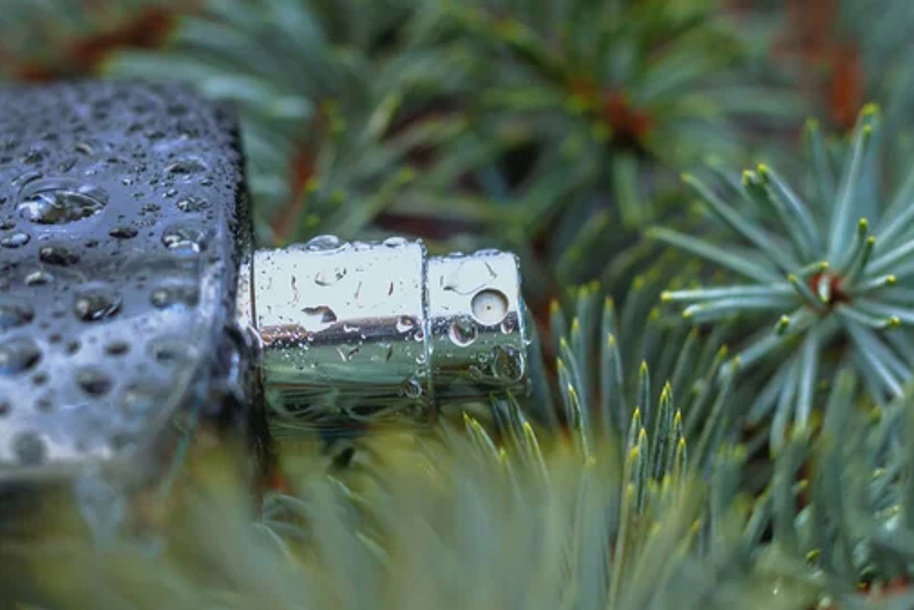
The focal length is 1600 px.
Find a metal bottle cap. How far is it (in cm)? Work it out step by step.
Position in the image: (380, 328)
Edges: (257, 332), (522, 328)
Size in the image = √((522 - 257)² + (332 - 328)²) = 265 px
Real size ≈ 2.4 cm
Distance from the camera = focal length × real size / size in the image = 1600 × 2.4 / 265 = 14.5 cm
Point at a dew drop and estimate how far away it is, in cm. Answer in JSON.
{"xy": [60, 201], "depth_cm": 14.3}
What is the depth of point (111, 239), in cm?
13.9
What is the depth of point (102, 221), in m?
0.141
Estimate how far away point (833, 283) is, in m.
0.155
